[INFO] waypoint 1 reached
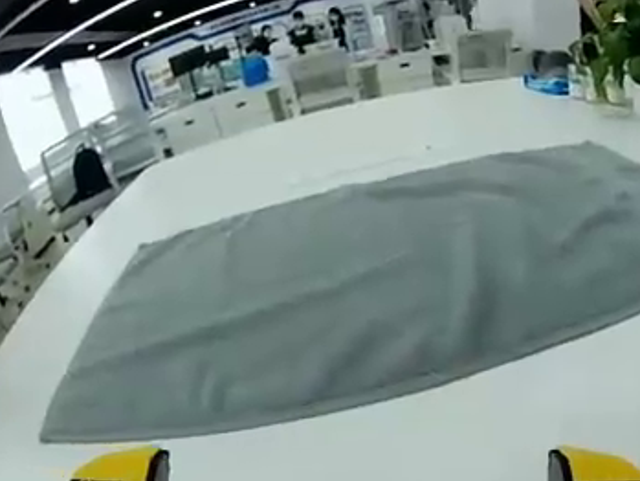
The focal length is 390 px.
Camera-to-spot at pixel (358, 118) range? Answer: 35.9 in
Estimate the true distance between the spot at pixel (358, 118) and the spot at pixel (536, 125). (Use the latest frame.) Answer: 16.9 in
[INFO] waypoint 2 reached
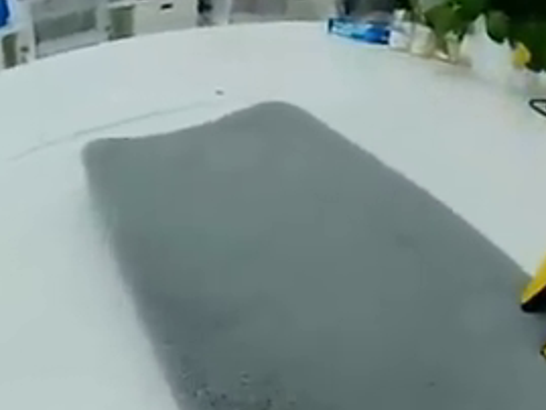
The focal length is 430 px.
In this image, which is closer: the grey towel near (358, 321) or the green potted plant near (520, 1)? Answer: the grey towel
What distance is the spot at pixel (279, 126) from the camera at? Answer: 14.2 in
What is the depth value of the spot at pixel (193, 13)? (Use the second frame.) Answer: 98.7 in
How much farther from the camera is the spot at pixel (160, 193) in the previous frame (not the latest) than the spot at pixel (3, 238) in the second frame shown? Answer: 21.4 in
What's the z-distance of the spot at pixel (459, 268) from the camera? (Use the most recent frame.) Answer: 8.3 in
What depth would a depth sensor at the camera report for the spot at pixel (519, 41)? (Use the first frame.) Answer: 104.3 in
